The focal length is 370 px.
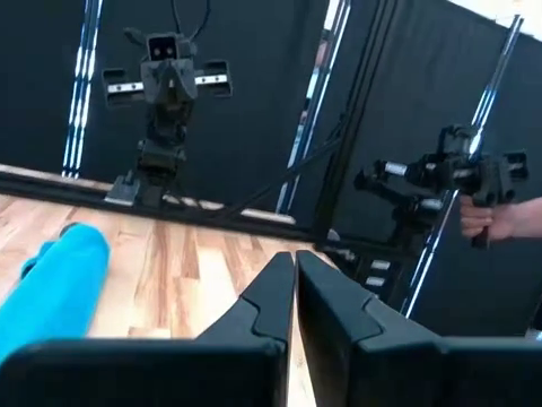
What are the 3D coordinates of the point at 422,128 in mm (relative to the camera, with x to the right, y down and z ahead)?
(610, -302, 1481)

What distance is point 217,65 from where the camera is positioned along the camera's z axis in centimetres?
55.2

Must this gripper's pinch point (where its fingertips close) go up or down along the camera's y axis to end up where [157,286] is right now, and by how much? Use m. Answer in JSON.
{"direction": "down", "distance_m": 0.089}

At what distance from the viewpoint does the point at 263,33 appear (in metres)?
1.16

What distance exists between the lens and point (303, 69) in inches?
47.75

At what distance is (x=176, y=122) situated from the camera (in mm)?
649

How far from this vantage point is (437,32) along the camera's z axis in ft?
4.54

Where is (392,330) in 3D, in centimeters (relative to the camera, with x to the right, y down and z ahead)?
(2.0, 2.1, 6.1)

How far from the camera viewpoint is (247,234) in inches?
30.35

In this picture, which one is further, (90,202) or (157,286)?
(90,202)

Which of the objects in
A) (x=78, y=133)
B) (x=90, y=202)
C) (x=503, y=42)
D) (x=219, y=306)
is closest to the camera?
(x=219, y=306)

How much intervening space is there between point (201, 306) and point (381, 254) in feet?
1.66

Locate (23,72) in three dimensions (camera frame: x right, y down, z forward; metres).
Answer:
(-0.727, -0.382, 1.050)

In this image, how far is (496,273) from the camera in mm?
1841

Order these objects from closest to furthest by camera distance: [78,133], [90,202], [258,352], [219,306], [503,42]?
[258,352] → [219,306] → [90,202] → [78,133] → [503,42]

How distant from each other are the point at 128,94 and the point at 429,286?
170.3cm

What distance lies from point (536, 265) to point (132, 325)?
212.8 centimetres

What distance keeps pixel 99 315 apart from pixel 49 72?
96.8 cm

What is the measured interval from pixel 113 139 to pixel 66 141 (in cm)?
14.1

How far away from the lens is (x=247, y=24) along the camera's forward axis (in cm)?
114.4

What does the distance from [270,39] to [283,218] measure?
615mm

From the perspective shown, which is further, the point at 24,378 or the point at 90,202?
the point at 90,202

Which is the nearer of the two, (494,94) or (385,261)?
(385,261)

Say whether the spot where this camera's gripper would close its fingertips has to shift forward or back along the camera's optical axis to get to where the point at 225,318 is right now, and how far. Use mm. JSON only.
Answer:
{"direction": "back", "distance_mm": 44}

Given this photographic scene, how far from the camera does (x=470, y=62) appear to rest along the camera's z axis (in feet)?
4.73

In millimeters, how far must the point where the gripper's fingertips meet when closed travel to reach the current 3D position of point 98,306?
367

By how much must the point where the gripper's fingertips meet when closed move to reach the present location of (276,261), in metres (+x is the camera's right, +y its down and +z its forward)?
(-0.007, -0.005, -0.013)
